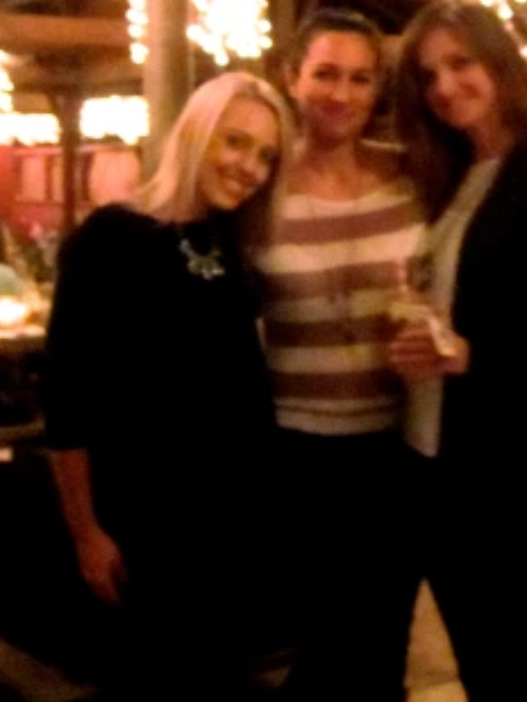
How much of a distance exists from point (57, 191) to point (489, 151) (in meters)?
16.4

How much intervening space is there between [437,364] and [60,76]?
11.8m

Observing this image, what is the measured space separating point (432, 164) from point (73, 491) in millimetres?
874

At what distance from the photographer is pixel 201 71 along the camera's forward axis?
10.2 metres

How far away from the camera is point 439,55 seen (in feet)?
7.83

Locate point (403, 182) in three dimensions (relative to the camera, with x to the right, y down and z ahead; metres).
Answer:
(0.26, -0.31, 2.49)

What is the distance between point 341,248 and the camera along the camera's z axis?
242 cm

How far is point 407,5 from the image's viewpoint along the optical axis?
1237 centimetres

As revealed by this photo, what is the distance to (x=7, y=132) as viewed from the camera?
12.1m

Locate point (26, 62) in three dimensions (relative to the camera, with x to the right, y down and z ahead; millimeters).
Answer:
(-2345, -2860, 13510)

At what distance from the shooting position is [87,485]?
2.47 metres

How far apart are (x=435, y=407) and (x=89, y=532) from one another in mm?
657

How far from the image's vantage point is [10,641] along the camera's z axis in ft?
12.8

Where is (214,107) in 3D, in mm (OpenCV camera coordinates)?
(-85, -424, 2368)

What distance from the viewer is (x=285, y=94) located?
2.80m

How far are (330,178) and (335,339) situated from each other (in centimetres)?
31

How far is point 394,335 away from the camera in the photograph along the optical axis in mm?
2252
